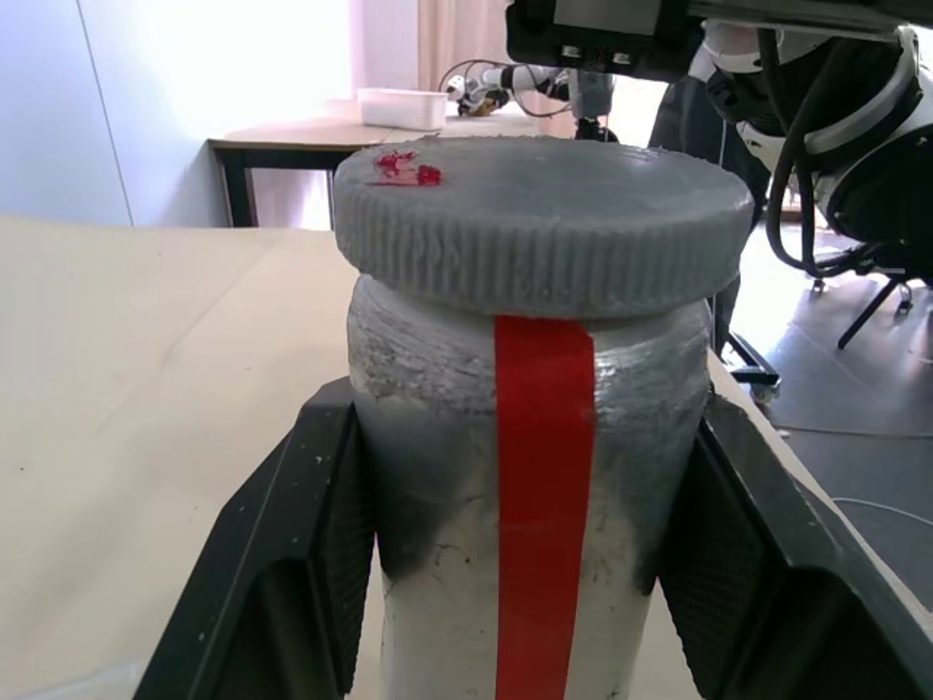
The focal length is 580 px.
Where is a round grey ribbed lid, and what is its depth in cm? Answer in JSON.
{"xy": [487, 258], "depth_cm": 5.6}
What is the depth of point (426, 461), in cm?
6.6
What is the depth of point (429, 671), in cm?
8.2
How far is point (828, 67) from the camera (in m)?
0.218
